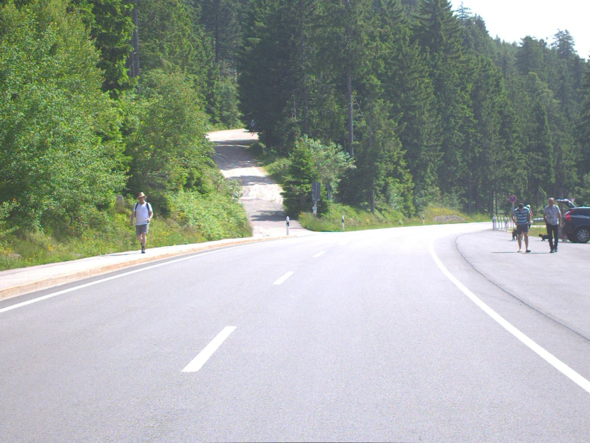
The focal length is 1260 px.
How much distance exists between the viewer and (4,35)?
126 ft

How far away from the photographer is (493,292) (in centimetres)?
2176

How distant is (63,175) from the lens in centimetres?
3316

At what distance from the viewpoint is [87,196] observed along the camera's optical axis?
3648 centimetres

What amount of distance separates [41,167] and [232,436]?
25963mm

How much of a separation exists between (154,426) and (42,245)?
80.8 feet

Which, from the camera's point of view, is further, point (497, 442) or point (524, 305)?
point (524, 305)

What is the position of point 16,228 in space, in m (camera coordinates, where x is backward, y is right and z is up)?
(-32.33, -7.10, -0.17)

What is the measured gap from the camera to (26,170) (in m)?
33.8

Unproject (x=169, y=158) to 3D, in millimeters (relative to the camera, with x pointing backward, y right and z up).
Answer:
(-53632, -5315, 2665)

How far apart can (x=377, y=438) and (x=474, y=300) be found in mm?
11966

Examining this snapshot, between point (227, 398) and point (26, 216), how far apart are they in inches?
1029

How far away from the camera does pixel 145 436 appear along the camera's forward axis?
26.7ft

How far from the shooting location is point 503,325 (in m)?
16.0

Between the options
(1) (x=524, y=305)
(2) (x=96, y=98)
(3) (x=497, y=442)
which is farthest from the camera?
(2) (x=96, y=98)

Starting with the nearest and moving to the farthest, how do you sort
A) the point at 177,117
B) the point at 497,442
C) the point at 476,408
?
1. the point at 497,442
2. the point at 476,408
3. the point at 177,117

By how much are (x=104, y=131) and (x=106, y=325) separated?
80.3ft

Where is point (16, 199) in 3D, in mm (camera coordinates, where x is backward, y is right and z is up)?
(-33666, -7403, 577)

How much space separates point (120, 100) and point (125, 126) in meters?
1.06

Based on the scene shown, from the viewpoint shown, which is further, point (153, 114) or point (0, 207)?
point (153, 114)

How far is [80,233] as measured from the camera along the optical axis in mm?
38043

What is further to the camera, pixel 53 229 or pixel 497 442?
pixel 53 229

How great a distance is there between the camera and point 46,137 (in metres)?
32.5
